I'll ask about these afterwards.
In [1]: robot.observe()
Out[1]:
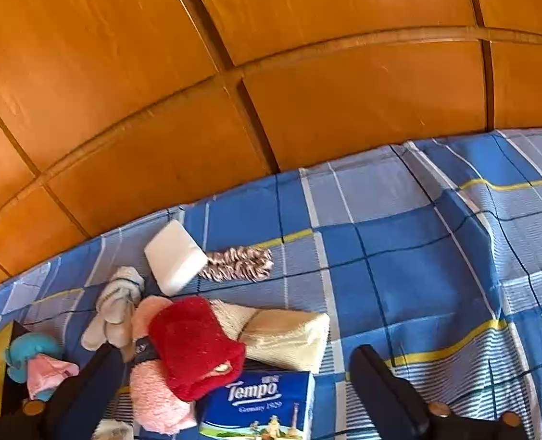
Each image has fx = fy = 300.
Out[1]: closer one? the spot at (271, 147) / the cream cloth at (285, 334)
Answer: The cream cloth at (285, 334)
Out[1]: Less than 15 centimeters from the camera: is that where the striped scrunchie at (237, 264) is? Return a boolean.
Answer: False
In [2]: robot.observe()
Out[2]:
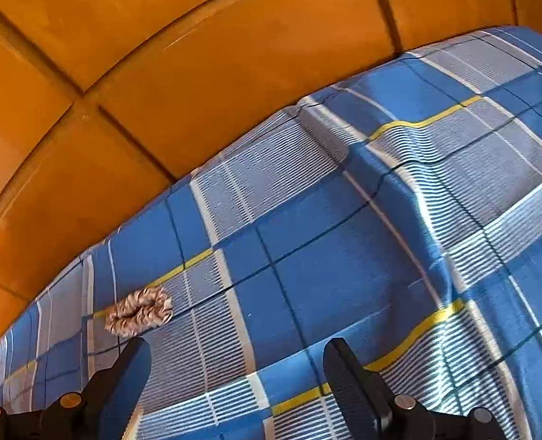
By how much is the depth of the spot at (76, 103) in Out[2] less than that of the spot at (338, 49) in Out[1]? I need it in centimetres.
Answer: 6.3 centimeters
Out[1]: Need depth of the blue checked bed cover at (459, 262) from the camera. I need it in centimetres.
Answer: 22.4 centimeters
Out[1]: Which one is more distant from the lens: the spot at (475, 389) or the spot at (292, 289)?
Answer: The spot at (292, 289)
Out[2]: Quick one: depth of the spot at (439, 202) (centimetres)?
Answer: 19.8 centimeters
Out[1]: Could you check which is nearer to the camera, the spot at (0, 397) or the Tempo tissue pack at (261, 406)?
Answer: The Tempo tissue pack at (261, 406)
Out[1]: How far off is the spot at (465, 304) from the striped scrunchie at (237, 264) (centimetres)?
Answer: 21.3 centimeters
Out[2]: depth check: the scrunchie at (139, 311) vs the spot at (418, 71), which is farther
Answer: The spot at (418, 71)
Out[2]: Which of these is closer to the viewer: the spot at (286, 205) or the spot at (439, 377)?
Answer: The spot at (439, 377)
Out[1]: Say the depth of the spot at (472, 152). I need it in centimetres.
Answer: 31.1 centimeters
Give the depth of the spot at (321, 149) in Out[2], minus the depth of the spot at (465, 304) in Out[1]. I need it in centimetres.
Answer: 8.5 centimeters
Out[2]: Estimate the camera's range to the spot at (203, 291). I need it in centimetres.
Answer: 24.3 centimeters
